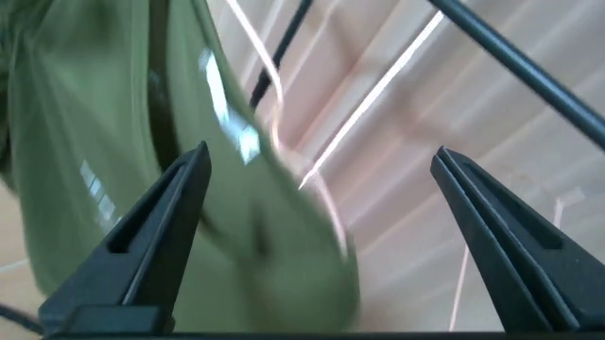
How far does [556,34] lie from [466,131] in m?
0.193

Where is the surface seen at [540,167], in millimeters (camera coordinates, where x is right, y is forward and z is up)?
(413, 524, 5)

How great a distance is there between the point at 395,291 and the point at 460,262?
0.221 meters

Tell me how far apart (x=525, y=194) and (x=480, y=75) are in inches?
9.20

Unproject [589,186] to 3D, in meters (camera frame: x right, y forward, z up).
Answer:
(0.465, 0.489, -0.026)

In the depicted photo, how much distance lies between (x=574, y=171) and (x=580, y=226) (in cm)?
10.1

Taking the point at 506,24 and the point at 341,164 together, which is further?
the point at 341,164

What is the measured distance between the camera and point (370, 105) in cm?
69.8

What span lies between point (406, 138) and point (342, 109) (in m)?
0.191

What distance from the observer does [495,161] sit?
566 mm

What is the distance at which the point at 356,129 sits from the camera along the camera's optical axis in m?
0.742

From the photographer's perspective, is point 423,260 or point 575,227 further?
point 423,260

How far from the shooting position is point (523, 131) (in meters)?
0.519

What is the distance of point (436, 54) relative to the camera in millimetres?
563

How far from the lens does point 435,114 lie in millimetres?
604

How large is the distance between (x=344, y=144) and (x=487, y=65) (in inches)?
14.42

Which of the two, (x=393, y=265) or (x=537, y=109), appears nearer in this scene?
(x=537, y=109)

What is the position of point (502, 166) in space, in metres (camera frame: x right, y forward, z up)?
(0.372, 0.562, 0.007)

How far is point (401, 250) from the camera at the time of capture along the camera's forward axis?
2.544 ft

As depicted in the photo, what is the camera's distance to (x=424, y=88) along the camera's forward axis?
0.598m

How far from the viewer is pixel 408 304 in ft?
2.692
